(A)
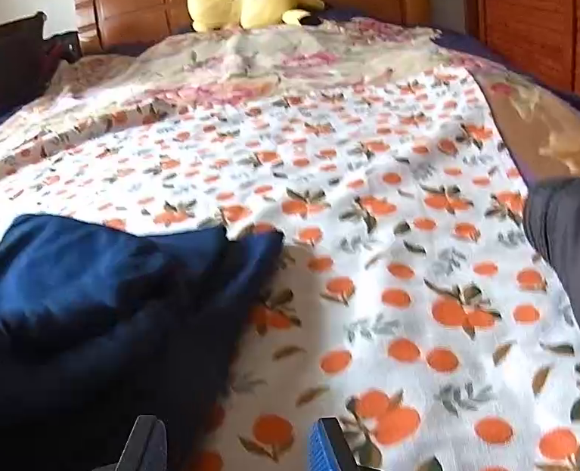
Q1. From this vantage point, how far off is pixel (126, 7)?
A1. Looks like 1.92 m.

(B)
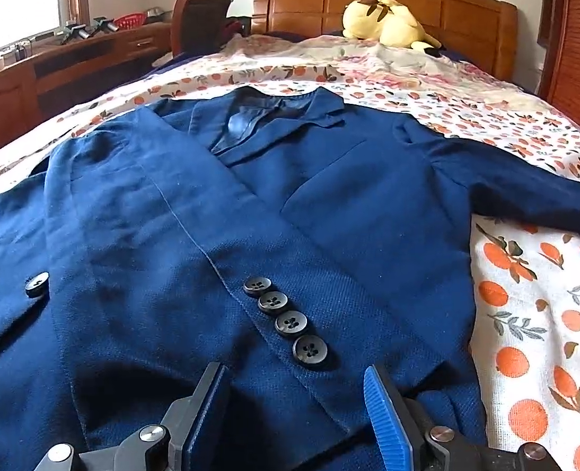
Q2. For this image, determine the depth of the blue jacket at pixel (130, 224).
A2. Roughly 0.19 m from the viewpoint.

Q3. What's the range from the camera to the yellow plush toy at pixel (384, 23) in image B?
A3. 1.25 m, roughly.

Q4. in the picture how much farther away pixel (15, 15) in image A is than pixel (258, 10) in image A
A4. Around 0.53 m deeper.

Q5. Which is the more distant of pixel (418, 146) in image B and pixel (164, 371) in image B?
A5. It would be pixel (418, 146) in image B.

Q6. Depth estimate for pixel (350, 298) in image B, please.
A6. About 0.14 m from the camera.

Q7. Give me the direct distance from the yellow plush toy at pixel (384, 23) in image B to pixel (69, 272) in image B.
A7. roughly 1.55 m

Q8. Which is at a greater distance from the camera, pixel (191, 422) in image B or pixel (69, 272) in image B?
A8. I'd go with pixel (69, 272) in image B.

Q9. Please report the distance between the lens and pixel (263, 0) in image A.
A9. Approximately 1.49 m.

